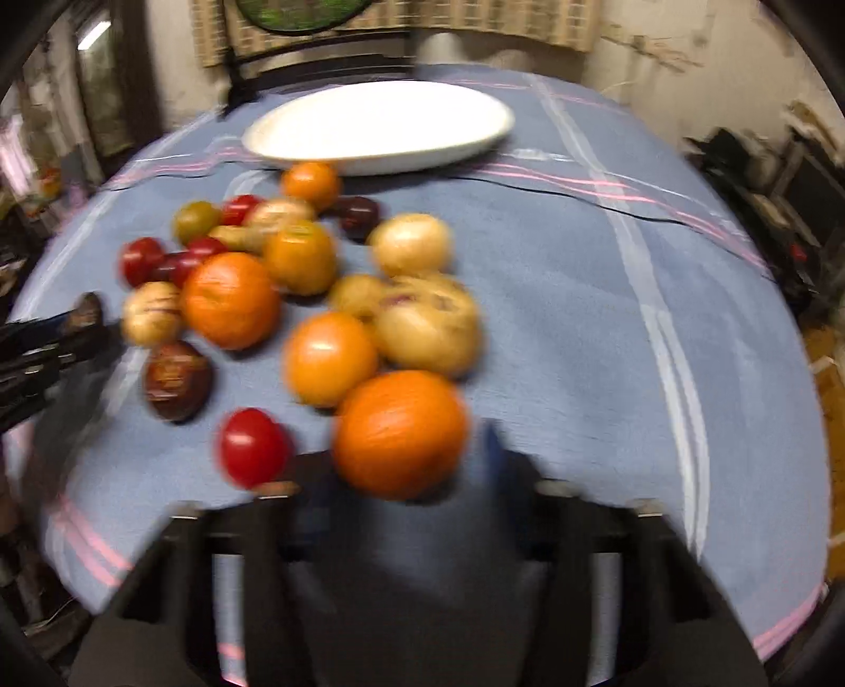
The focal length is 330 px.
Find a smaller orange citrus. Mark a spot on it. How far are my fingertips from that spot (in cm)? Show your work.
Where the fingertips would meet: pixel (420, 434), depth ~ 12.9 cm
Smaller orange citrus: pixel (330, 354), depth ~ 11.1 cm
Ahead = object depth - fingertip depth = 11.1 - 12.9 = -1.8 cm
Right of the fingertips ~ -3.2 cm
Down from the fingertips ~ -3.3 cm
Total distance = sqrt(ahead**2 + right**2 + down**2) = sqrt((-1.8)**2 + (-3.2)**2 + (-3.3)**2) = 4.9 cm
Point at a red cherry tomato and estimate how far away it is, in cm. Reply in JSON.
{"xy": [253, 447], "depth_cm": 9.6}
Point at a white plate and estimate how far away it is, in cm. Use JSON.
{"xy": [379, 127], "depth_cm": 28.0}
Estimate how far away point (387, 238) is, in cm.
14.3
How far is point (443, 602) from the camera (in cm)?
8.5
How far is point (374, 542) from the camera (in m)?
0.098
